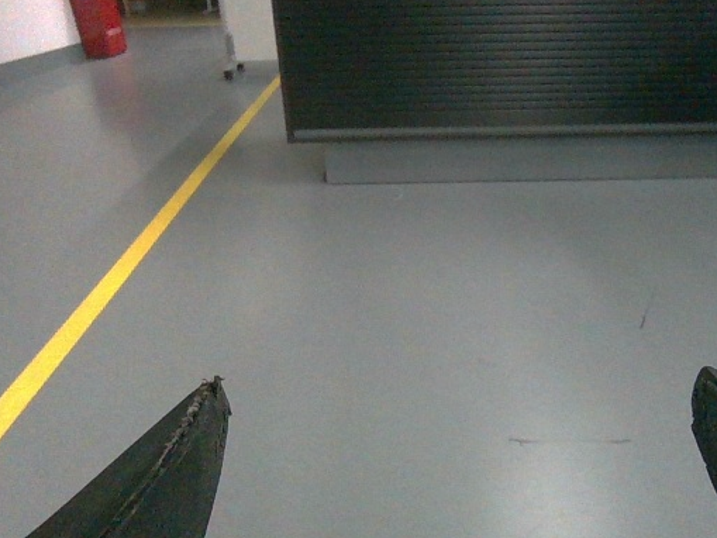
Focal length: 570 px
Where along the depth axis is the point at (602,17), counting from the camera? Around 54.4 inches.
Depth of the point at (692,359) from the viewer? Around 38.5 inches.
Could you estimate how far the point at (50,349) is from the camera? Around 45.2 inches.
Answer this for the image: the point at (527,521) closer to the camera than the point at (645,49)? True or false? True.
